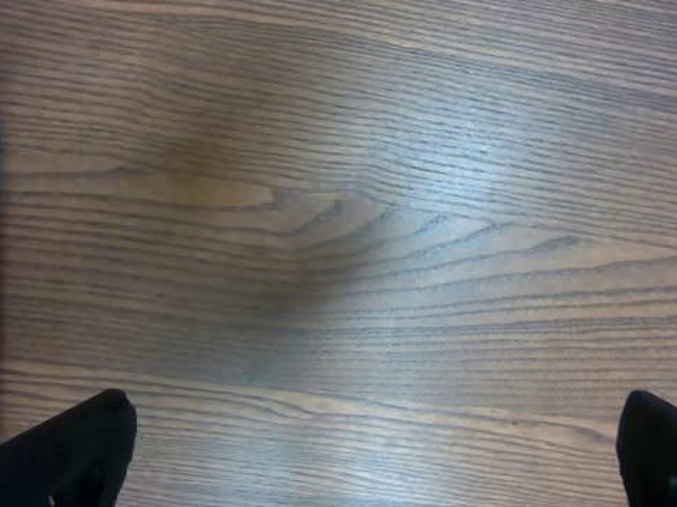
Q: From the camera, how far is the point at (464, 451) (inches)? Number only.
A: 11.6
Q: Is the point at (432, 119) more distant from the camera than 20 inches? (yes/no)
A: no
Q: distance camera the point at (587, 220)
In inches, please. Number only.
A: 10.6
